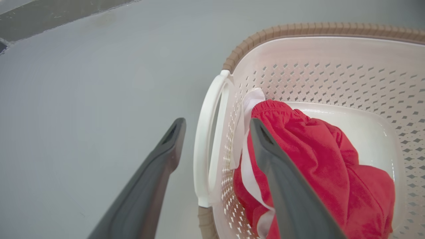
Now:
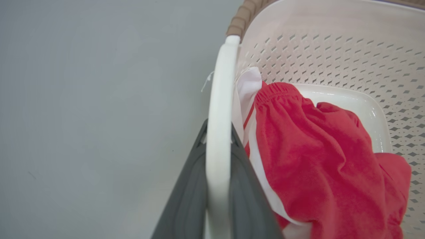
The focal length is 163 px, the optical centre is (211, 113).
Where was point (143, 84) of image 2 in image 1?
[179, 115]
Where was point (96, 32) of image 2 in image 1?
[134, 81]
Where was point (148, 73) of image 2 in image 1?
[182, 105]
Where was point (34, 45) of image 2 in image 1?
[87, 102]
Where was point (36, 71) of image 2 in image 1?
[93, 122]
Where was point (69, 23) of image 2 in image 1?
[112, 79]
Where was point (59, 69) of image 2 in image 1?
[111, 117]
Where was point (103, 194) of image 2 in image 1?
[164, 215]
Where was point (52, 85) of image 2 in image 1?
[107, 131]
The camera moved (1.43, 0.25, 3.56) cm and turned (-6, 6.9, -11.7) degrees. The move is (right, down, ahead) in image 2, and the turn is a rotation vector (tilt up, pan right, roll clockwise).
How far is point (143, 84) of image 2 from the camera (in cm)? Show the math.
Same point in image 1: (179, 115)
Lens distortion: small
Without the rotation = (179, 115) rotated by (6, -6.9, 11.7) degrees = (160, 89)
Parallax in x = 160 − 143 = 17 px
Pixels from centre = 160 − 211 = -51 px
Depth = (focal length × move right − pixels from centre × move ahead) ÷ parallax = (163 × 1.43 − (-51) × 3.56) ÷ 17 = (233.09 − (-181.56)) ÷ 17 = 414.65 ÷ 17 = 24.4 cm
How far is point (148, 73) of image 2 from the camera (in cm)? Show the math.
Same point in image 1: (182, 105)
Lens distortion: small
Without the rotation = (182, 105) rotated by (6, -6.9, 11.7) degrees = (165, 79)
Parallax in x = 165 − 148 = 17 px
Pixels from centre = 165 − 211 = -46 px
Depth = (focal length × move right − pixels from centre × move ahead) ÷ parallax = (163 × 1.43 − (-46) × 3.56) ÷ 17 = (233.09 − (-163.76)) ÷ 17 = 396.85 ÷ 17 = 23.3 cm
